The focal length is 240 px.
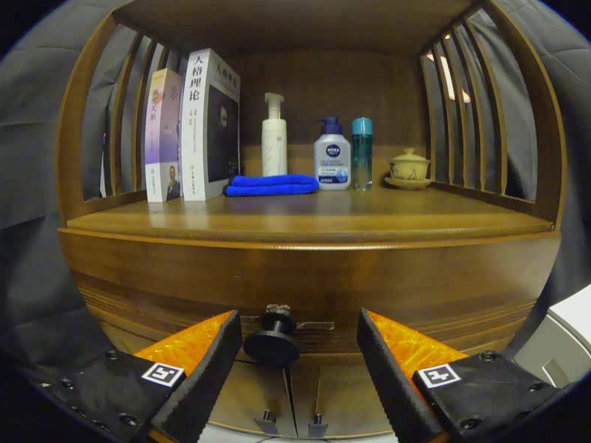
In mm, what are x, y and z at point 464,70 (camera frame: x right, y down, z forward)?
(264, -276, 239)

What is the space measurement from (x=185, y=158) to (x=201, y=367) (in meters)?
0.296

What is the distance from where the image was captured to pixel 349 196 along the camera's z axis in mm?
328

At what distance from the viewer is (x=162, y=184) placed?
0.311 meters

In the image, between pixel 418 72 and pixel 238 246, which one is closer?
pixel 238 246

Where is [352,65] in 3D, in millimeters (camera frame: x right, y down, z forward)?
(120, -395, 424)

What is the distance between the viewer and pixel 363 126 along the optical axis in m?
0.366

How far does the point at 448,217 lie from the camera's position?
0.630ft

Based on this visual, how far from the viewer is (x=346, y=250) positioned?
0.155 m

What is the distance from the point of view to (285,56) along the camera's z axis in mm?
432

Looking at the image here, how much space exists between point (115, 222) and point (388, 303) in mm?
264

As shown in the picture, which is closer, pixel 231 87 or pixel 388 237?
pixel 388 237

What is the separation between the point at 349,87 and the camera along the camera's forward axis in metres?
0.439

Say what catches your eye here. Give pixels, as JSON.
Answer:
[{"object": "knob", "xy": [273, 343]}]

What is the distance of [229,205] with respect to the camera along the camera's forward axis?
27.4 cm

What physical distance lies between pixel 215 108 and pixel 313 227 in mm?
281

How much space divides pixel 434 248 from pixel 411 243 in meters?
0.018

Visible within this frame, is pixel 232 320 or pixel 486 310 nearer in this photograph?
pixel 232 320
